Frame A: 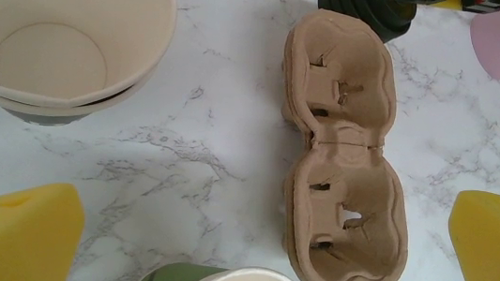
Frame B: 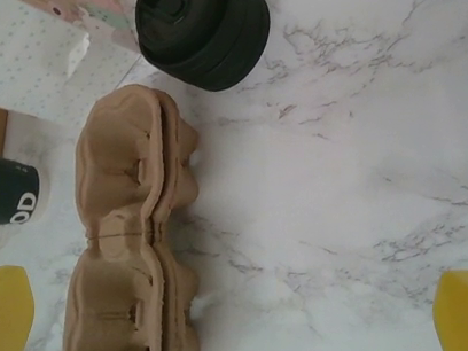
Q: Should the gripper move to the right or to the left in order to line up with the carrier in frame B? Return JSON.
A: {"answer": "left"}
